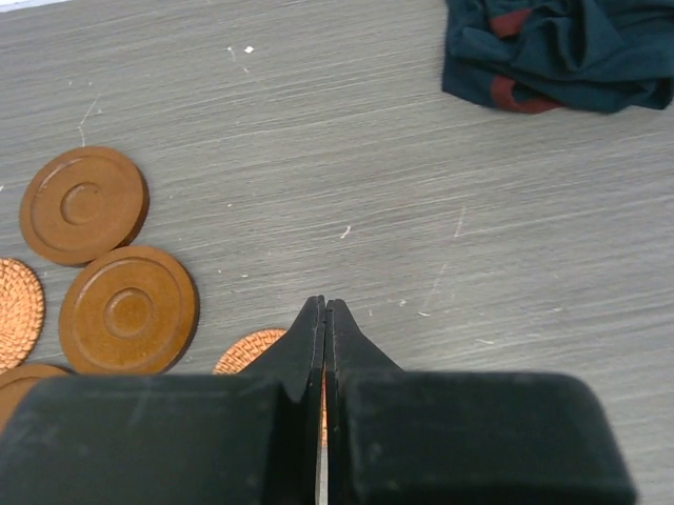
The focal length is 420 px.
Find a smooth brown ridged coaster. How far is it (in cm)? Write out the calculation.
Position in the image: (85, 204)
Endpoints: (22, 232), (141, 176)
Apparent size = √((141 - 22)² + (232 - 176)²) = 132 px
Actual size ≈ 11.0 cm
Distance from the camera = focal length · actual size / apparent size = 420 · 11.0 / 132 = 35.0 cm
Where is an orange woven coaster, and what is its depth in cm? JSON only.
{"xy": [251, 346], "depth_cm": 31.2}
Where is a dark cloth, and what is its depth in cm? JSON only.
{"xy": [518, 55], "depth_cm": 31.2}
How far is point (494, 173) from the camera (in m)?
0.34
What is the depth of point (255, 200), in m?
0.35
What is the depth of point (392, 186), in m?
0.34
